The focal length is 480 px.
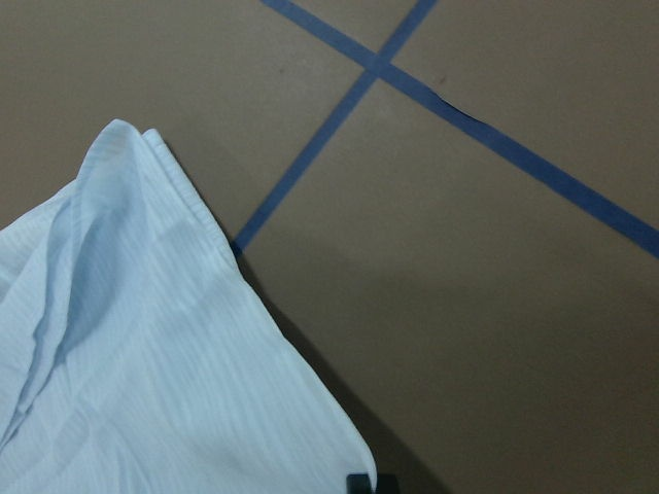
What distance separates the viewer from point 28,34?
15.61 inches

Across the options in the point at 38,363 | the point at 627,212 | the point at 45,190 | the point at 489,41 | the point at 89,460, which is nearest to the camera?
the point at 627,212

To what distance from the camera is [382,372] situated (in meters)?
0.24

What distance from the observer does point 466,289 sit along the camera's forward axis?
23.1cm

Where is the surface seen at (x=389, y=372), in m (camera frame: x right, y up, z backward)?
(0.030, -0.063, -0.239)

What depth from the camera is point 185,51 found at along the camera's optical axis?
327mm

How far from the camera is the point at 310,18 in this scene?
293 mm

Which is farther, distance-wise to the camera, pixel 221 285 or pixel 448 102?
pixel 221 285

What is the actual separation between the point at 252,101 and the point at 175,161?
64 mm

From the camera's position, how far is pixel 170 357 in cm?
27.3

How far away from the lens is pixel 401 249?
0.811ft

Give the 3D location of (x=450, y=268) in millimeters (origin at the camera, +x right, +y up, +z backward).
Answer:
(59, -11, -236)

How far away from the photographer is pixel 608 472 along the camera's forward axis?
0.648ft

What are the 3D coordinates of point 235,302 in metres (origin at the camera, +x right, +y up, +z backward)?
(-0.054, -0.032, -0.267)

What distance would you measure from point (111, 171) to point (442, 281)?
22.4 cm

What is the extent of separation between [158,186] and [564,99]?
23.6 cm

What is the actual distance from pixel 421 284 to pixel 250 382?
10.2 cm

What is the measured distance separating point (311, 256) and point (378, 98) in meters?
0.10

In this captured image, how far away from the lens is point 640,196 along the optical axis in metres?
0.21

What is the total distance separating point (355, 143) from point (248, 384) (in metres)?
0.14

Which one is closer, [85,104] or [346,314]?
[346,314]

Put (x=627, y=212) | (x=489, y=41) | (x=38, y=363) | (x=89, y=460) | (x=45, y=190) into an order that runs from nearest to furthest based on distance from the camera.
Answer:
(x=627, y=212) < (x=489, y=41) < (x=89, y=460) < (x=38, y=363) < (x=45, y=190)

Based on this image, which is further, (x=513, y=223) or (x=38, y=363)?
(x=38, y=363)
